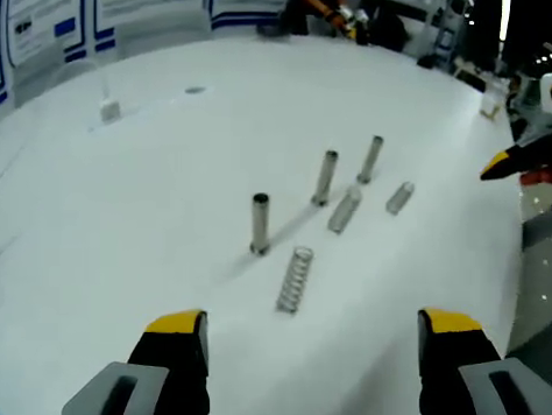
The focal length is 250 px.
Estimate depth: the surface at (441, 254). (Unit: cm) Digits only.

20.2

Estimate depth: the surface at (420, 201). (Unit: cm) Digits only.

25.5

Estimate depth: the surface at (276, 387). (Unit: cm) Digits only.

12.6

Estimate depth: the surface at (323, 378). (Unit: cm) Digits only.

13.1

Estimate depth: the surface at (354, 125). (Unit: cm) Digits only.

36.9

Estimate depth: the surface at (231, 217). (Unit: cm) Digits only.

22.0

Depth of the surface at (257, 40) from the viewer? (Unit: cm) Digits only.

89.7

